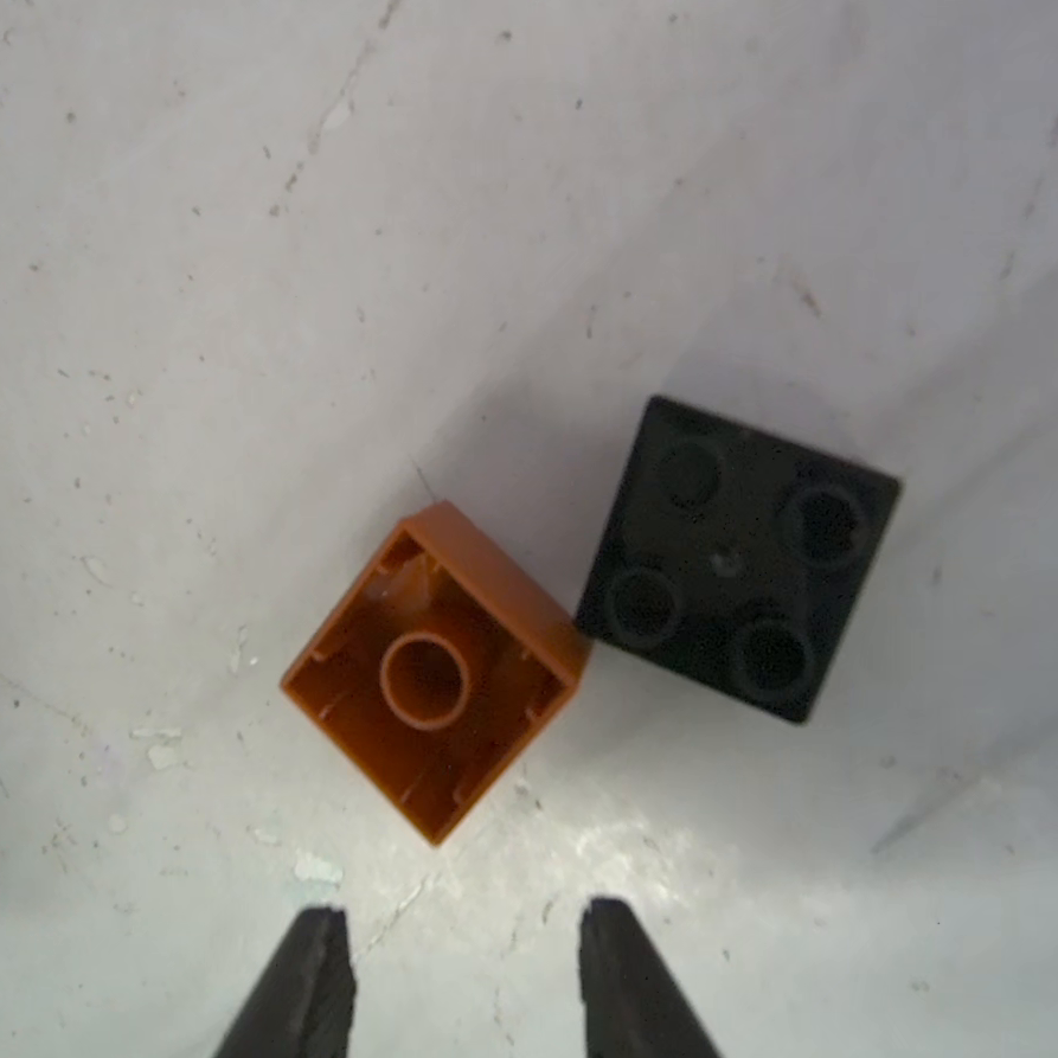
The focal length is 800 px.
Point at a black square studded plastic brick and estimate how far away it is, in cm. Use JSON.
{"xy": [743, 531], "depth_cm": 10.0}
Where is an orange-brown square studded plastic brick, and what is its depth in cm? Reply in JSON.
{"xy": [442, 665], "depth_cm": 11.8}
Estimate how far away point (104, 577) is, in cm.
15.4
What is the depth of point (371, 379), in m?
0.134
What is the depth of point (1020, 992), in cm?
11.5
